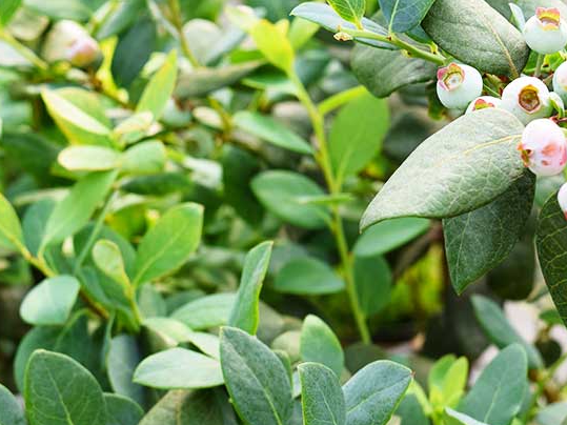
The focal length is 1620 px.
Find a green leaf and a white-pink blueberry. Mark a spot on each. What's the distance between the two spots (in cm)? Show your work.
Green leaf: at (453, 169), depth ~ 39.3 cm
White-pink blueberry: at (544, 147), depth ~ 38.8 cm
Difference in the image plane ~ 2.2 cm
Depth difference = 39.3 - 38.8 = 0.5 cm
Total distance = sqrt(difference in the image plane**2 + depth difference**2) = sqrt(2.2**2 + 0.5**2) = 2.3 cm
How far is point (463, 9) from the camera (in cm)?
43.2
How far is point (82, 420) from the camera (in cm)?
48.1
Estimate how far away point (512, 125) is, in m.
0.40
